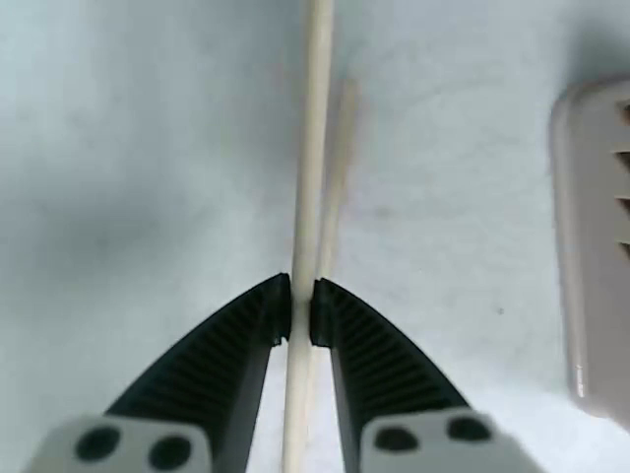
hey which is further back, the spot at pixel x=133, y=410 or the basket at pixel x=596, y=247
The basket at pixel x=596, y=247.
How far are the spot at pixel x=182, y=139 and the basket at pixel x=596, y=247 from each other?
16.2cm.
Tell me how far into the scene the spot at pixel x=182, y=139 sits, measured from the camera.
16.2cm.
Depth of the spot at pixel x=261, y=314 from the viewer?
11.7cm.
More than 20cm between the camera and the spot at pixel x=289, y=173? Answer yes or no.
No.
